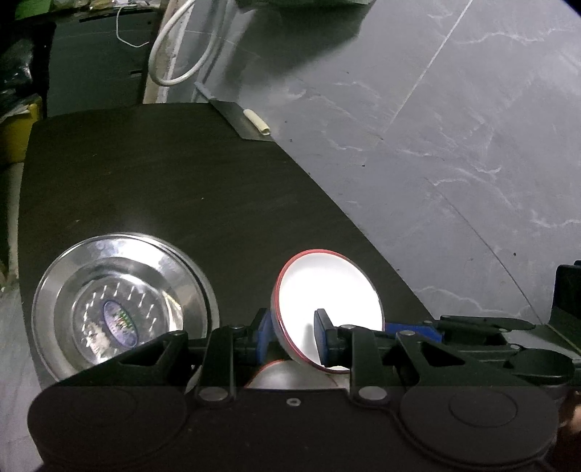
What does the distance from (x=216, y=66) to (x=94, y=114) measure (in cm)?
39.1

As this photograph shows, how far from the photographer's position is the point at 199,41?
1.855 feet

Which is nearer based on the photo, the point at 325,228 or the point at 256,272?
the point at 256,272

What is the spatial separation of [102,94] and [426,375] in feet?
4.16

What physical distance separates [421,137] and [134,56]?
1.08 metres

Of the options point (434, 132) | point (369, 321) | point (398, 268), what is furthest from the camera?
point (398, 268)

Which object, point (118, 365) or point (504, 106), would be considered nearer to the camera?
point (118, 365)

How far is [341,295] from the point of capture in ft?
0.66

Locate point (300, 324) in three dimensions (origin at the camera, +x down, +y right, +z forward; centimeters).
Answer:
(4.8, 0.4, 17.6)

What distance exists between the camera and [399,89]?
0.34 meters

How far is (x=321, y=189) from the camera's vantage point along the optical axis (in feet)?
1.63

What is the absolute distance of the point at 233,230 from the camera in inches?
13.39

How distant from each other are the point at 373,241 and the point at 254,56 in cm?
49.8

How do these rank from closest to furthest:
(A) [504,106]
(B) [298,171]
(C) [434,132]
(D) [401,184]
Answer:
(A) [504,106] → (C) [434,132] → (D) [401,184] → (B) [298,171]

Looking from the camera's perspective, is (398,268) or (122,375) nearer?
(122,375)

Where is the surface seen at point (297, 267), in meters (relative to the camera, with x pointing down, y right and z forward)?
(0.011, 0.003, 0.191)

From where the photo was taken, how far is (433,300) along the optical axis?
40.0 cm

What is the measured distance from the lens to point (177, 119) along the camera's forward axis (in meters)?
0.45

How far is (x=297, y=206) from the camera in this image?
43.1 centimetres

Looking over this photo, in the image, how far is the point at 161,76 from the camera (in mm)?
614

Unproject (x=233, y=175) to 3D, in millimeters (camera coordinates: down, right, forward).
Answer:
(-120, -97, 412)

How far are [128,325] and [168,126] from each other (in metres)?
0.38
